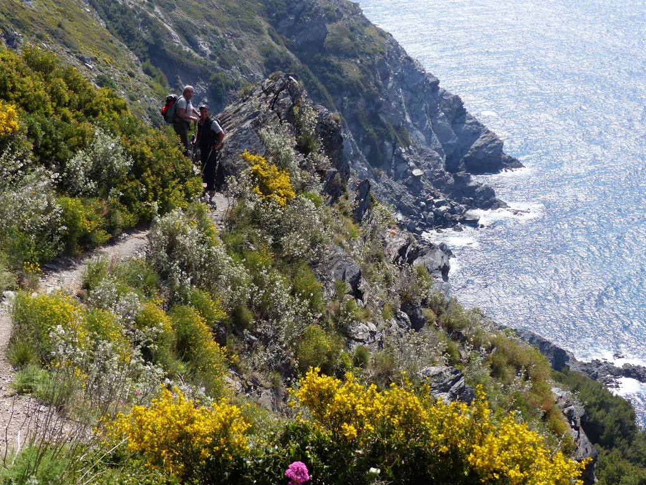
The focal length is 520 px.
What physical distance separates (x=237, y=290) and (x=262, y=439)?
4.92 meters

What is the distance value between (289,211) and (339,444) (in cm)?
874

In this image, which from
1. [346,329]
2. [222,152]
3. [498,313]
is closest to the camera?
[346,329]

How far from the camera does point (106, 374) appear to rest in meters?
5.48

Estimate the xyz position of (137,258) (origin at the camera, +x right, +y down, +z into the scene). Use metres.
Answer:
(-3.19, 0.28, 8.98)

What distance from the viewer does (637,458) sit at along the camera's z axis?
140ft

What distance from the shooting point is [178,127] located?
13.5m

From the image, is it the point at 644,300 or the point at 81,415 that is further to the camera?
the point at 644,300

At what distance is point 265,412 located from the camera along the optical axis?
6719 mm

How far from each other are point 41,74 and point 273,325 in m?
7.22

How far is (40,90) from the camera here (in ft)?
33.6

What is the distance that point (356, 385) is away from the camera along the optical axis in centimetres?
521

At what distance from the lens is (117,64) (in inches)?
3049

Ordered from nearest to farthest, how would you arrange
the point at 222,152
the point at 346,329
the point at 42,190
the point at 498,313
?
the point at 42,190 < the point at 346,329 < the point at 222,152 < the point at 498,313

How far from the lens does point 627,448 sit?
43.3 meters

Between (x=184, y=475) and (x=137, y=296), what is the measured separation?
329 centimetres

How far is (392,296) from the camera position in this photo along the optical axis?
1520 cm

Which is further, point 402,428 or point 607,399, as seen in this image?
point 607,399

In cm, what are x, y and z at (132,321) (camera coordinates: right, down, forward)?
(-255, 106, 699)

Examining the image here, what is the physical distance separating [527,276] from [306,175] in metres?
65.5

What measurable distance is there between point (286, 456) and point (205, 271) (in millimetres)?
5437

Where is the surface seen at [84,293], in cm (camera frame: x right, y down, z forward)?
(-339, 73, 744)
